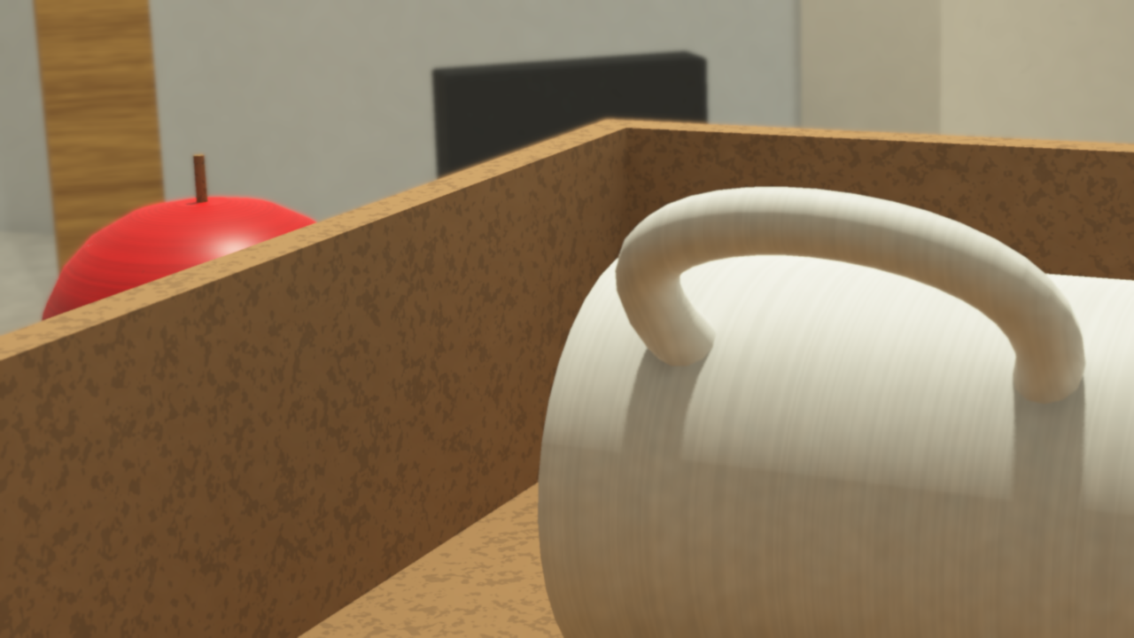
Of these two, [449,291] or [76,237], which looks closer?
[449,291]

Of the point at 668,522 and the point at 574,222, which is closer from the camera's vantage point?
the point at 668,522

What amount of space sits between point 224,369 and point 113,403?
0.099 feet

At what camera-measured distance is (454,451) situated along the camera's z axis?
0.451 metres

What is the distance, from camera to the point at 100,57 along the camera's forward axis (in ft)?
11.510

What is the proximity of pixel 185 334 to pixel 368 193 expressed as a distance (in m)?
3.778

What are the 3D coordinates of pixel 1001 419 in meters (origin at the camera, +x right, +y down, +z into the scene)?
(0.063, 0.015, 0.317)

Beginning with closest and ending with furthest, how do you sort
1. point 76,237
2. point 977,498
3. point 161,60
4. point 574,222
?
1. point 977,498
2. point 574,222
3. point 76,237
4. point 161,60

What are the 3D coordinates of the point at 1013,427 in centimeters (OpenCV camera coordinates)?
(6.5, 1.6, 31.6)

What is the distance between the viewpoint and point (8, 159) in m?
4.434

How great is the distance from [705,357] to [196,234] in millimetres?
150

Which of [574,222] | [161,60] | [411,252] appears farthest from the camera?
[161,60]

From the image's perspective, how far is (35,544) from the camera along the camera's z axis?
336mm

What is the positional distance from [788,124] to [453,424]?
335.6cm

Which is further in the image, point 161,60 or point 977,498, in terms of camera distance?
point 161,60

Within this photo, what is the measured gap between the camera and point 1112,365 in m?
0.316

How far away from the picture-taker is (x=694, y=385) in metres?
0.339

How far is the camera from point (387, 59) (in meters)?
4.037

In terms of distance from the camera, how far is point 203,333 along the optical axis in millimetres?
370

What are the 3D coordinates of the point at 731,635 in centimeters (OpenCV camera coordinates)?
(2.6, 5.0, 34.1)

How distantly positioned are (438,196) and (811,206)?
0.482 ft

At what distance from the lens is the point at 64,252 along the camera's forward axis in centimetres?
356.5
